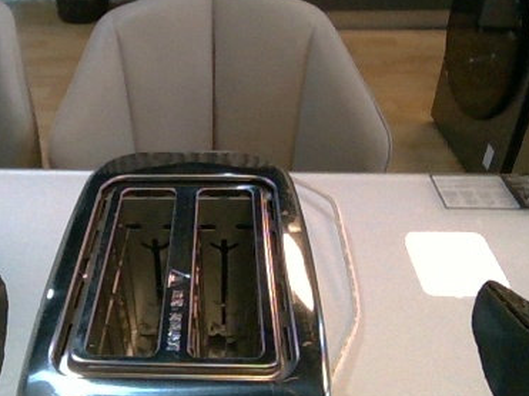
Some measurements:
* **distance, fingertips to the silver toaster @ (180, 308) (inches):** 8.5
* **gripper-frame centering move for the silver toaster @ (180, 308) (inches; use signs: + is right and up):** (-0.6, -5.9)
